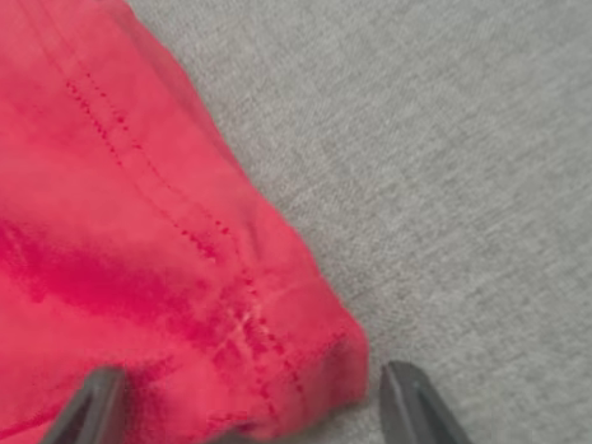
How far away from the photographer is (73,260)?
127 mm

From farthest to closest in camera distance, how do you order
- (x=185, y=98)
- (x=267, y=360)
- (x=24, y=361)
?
(x=185, y=98) > (x=24, y=361) > (x=267, y=360)

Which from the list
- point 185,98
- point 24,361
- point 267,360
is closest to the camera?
point 267,360

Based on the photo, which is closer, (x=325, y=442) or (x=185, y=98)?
(x=325, y=442)

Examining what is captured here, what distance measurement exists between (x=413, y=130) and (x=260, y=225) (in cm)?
3.4

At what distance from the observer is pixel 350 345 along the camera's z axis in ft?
0.33

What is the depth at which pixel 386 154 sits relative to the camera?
4.80 inches

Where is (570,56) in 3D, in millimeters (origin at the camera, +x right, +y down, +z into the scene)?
(48, -28, 119)

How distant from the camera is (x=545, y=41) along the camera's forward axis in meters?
0.12

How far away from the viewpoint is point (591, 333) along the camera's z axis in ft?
0.30

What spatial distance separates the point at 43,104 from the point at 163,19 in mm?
41

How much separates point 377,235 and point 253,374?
0.03m

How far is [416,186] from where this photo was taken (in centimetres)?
11.6

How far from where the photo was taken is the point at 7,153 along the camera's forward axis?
148 millimetres

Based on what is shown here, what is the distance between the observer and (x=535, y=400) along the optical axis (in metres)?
0.09

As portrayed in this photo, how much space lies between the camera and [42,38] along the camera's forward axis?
173mm

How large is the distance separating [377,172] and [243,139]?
33 millimetres

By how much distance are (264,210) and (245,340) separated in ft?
0.09

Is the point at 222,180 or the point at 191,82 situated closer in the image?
the point at 222,180

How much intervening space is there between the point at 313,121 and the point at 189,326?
49 mm

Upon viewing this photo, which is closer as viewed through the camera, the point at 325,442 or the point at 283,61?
the point at 325,442

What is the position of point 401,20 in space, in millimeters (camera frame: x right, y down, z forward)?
(21, -40, 139)

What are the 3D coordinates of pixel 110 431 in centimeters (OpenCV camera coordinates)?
(-2.8, 3.1, 8.7)
